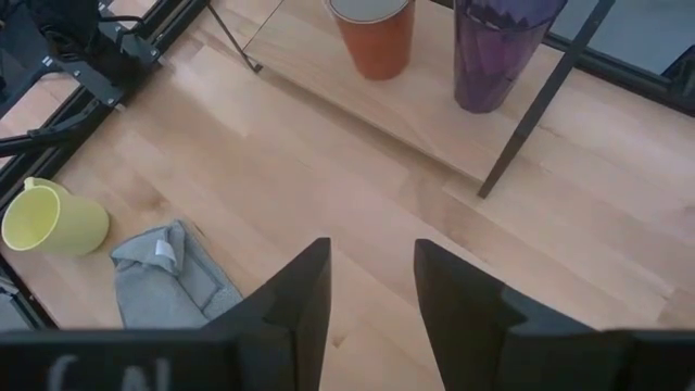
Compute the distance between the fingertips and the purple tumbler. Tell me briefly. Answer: 0.255 m from the fingertips.
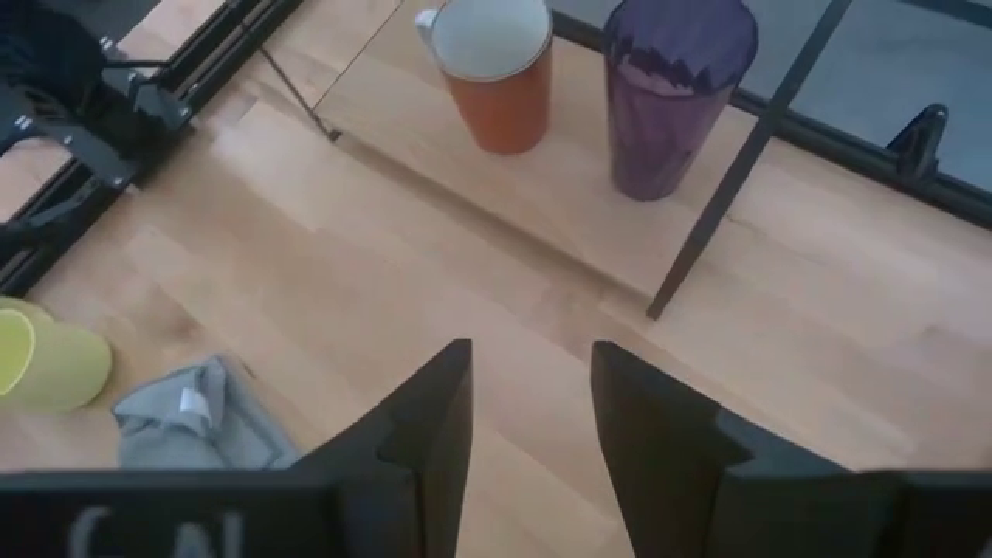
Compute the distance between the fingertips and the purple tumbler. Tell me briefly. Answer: 0.289 m from the fingertips.
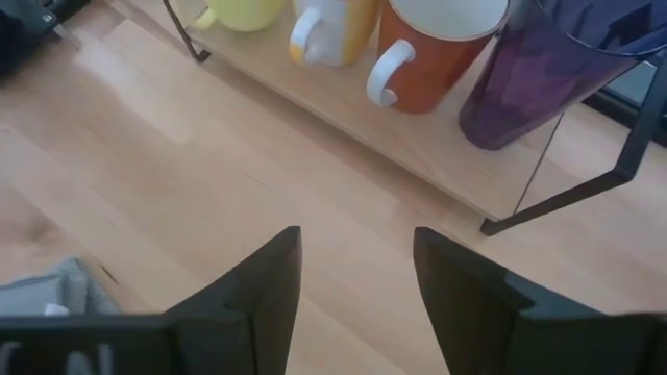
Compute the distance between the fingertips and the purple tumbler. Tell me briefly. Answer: 0.201 m from the fingertips.
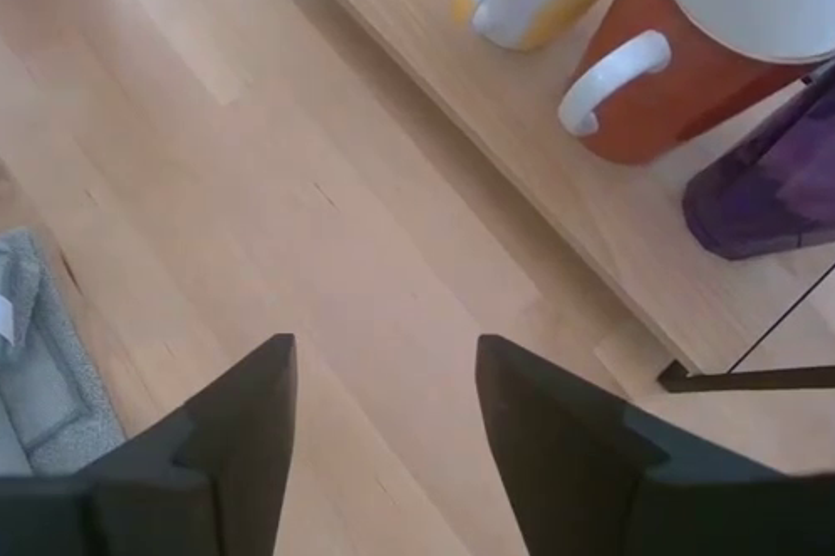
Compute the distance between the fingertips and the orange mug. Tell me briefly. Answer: 0.213 m from the fingertips.
